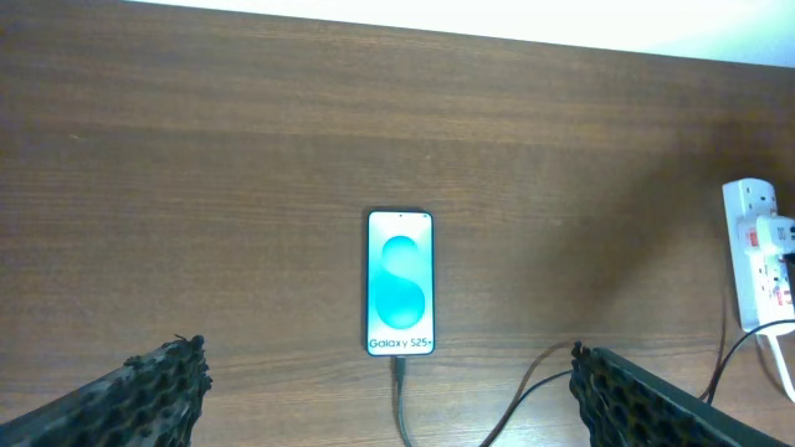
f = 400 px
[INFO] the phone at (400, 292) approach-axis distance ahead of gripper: 0.296 m
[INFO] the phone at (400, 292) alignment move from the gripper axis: right: 0.002 m, down: 0.191 m
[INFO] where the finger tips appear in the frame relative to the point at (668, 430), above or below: above
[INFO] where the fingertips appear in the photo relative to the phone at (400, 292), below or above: below
